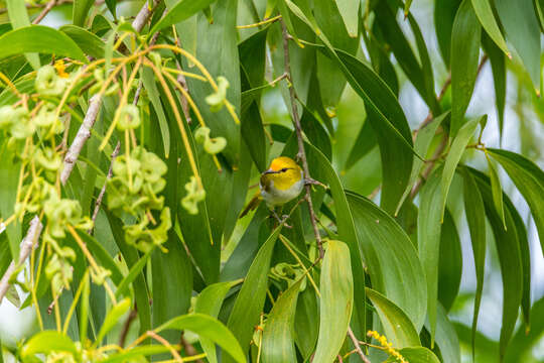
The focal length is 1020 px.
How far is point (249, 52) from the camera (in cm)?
129.2
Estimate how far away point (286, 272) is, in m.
1.194
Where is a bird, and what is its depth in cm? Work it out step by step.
Pixel: (278, 185)
Opposite edges: (241, 217), (297, 164)
Apparent size = √((297 − 241)² + (217 − 164)²) = 77 px
True size ≈ 11.0 cm
Depth = focal length × true size ÷ apparent size = 1020 × 11.0 ÷ 77 = 145.7 cm
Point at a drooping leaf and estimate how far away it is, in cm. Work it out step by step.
Pixel: (477, 241)
Opposite edges: (464, 168), (472, 354)
Apparent size = √((472 − 464)² + (354 − 168)²) = 186 px
True size ≈ 24.6 cm
Depth = focal length × true size ÷ apparent size = 1020 × 24.6 ÷ 186 = 134.9 cm
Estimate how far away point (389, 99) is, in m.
1.216
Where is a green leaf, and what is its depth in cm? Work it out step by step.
Pixel: (343, 231)
Opposite edges: (312, 146), (365, 332)
Apparent size = √((365 − 312)² + (332 − 146)²) = 193 px
True size ≈ 21.2 cm
Depth = focal length × true size ÷ apparent size = 1020 × 21.2 ÷ 193 = 112.0 cm
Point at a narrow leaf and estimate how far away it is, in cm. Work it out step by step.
Pixel: (394, 322)
Opposite edges: (367, 287), (413, 346)
Apparent size = √((413 − 367)² + (346 − 287)²) = 75 px
True size ≈ 8.2 cm
Depth = focal length × true size ÷ apparent size = 1020 × 8.2 ÷ 75 = 111.5 cm
